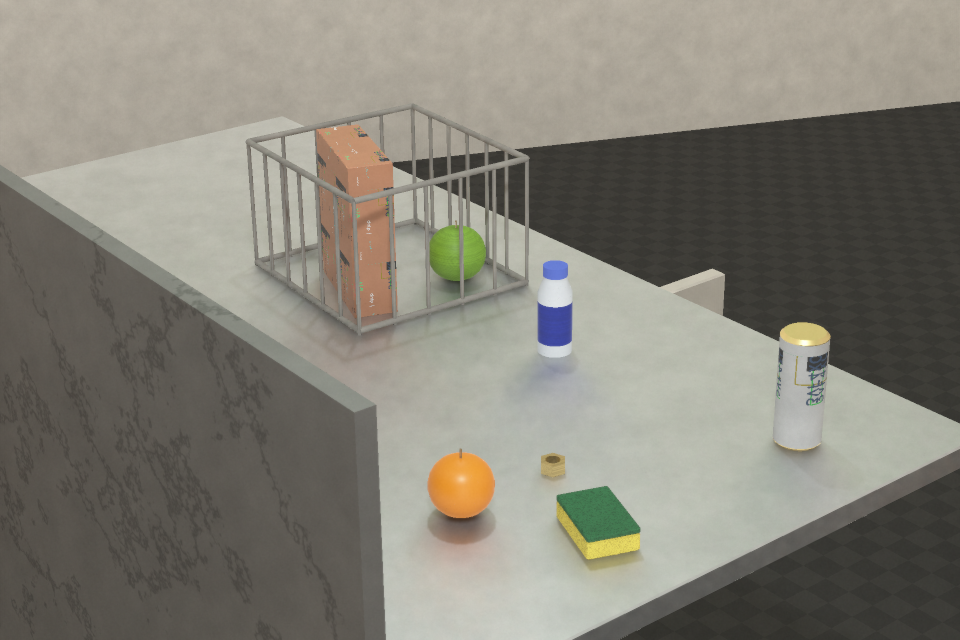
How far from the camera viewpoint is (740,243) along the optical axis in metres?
4.545

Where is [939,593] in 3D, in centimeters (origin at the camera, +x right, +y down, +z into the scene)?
(83.2, 49.5, 303.7)

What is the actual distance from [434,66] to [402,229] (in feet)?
8.945

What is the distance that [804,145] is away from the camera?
526.7 cm

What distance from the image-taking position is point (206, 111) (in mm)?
4933

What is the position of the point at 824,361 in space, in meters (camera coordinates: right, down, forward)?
(0.367, 0.044, 1.786)

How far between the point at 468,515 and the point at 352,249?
20.79 inches

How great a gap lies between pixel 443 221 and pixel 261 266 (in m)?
0.301

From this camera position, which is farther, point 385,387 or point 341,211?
point 341,211

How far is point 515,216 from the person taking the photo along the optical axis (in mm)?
4744

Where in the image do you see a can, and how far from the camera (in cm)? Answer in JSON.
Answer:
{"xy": [801, 386], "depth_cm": 179.0}

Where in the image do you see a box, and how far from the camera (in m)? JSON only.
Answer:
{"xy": [357, 178], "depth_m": 2.074}

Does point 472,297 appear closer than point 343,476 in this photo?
No

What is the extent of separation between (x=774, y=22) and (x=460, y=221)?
135.70 inches

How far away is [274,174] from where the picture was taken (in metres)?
2.642

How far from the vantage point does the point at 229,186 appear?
8.516 ft

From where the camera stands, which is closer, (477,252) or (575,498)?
(575,498)

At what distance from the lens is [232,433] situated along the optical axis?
1.438 m

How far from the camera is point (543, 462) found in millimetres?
1785
